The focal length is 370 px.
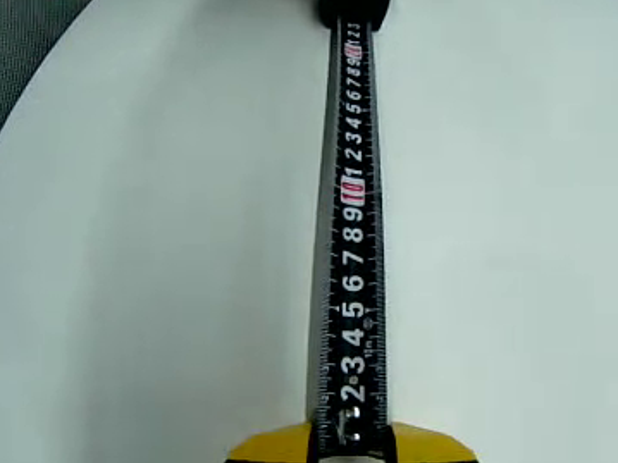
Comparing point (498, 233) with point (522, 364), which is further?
point (498, 233)

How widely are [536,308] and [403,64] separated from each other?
159mm

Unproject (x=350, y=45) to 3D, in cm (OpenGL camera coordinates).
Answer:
(2.2, 11.1, -19.7)

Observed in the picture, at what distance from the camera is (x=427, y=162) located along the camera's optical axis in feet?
0.559

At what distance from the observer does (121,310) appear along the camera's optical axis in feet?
0.469

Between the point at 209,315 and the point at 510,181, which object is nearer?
the point at 209,315

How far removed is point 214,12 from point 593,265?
29.8 centimetres

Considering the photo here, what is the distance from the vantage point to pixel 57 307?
0.471 ft

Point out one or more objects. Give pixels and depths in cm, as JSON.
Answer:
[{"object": "blade", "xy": [348, 277], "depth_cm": 13.5}]

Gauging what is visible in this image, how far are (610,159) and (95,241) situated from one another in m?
0.305

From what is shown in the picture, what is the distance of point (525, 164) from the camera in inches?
6.73

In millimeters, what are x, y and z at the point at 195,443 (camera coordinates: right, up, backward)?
(-47, -81, -120)

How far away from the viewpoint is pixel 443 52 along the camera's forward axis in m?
0.209

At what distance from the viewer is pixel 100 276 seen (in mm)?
150

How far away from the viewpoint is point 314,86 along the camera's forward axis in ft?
0.634

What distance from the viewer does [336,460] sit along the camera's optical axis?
117 millimetres

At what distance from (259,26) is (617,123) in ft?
0.884

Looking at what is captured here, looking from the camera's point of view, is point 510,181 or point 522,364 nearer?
point 522,364
